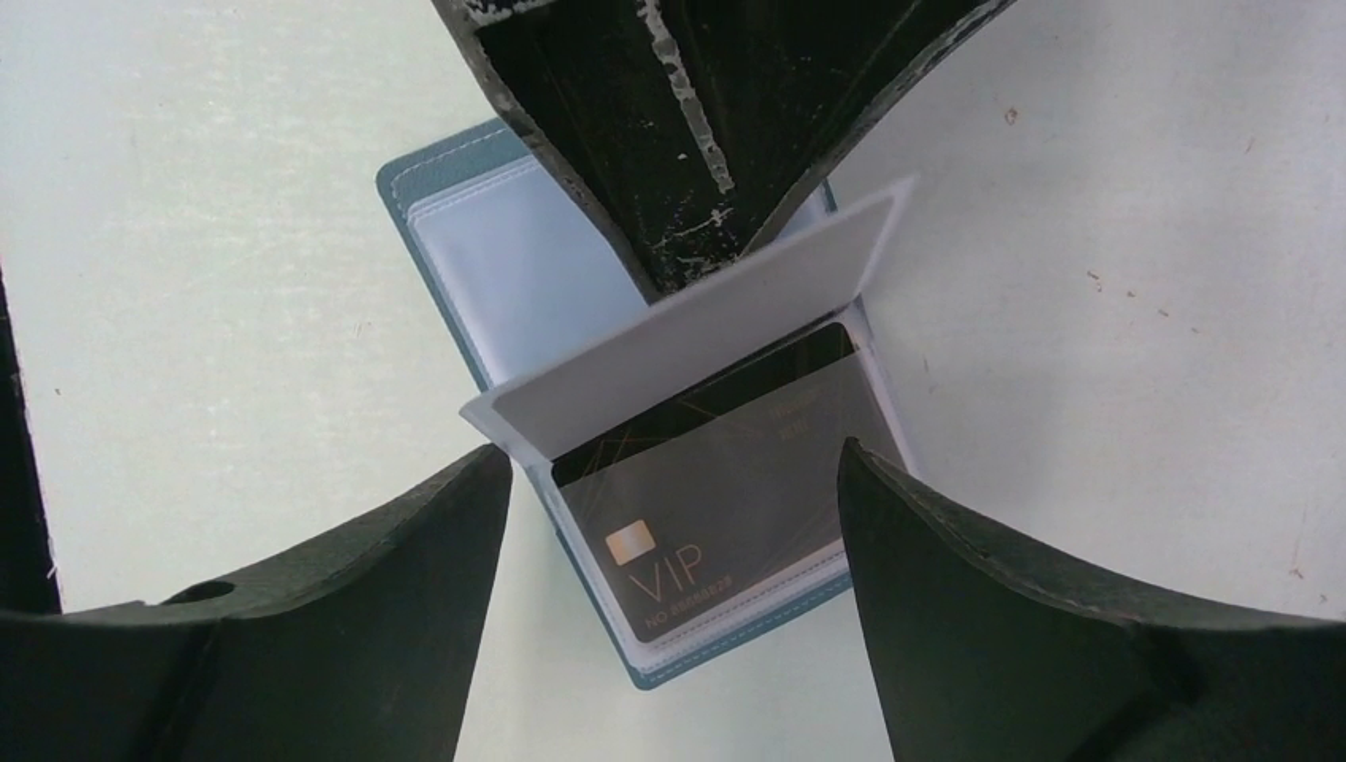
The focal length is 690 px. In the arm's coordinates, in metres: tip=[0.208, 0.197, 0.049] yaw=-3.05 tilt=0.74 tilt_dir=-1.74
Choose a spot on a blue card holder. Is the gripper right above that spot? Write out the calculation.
Blue card holder: pixel (530, 286)
Going straight down, the gripper lands at: (652, 433)
Gap right in the picture ~ -0.028 m
Gap up in the picture ~ 0.037 m
Picture right, in the arm's axes = (cos(yaw), sin(yaw)) = (cos(-3.05), sin(-3.05)) = (-0.996, -0.091)
Picture up, in the arm's axes = (-sin(yaw), cos(yaw)) = (0.091, -0.996)
Move = gap right * picture right + gap up * picture up = -0.028 * (-0.996, -0.091) + 0.037 * (0.091, -0.996) = (0.031, -0.034) m
Target = tip + move = (0.208, 0.197) + (0.031, -0.034) = (0.239, 0.163) m
Distance to move = sqrt(0.031**2 + (-0.034)**2) = 0.046 m
Lined up (within 0.02 m)? 0.046 >= 0.02, so no
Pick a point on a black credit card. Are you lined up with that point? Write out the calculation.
Black credit card: pixel (699, 491)
Going straight down, the gripper lands at: (652, 433)
Gap right in the picture ~ 0.012 m
Gap up in the picture ~ -0.015 m
Picture right, in the arm's axes = (cos(yaw), sin(yaw)) = (cos(-3.05), sin(-3.05)) = (-0.996, -0.091)
Picture up, in the arm's axes = (-sin(yaw), cos(yaw)) = (0.091, -0.996)
Move = gap right * picture right + gap up * picture up = 0.012 * (-0.996, -0.091) + (-0.015) * (0.091, -0.996) = (-0.013, 0.014) m
Target = tip + move = (0.208, 0.197) + (-0.013, 0.014) = (0.195, 0.211) m
Distance to move = sqrt((-0.013)**2 + 0.014**2) = 0.019 m
Lined up (within 0.02 m)? 0.019 < 0.02, so yes
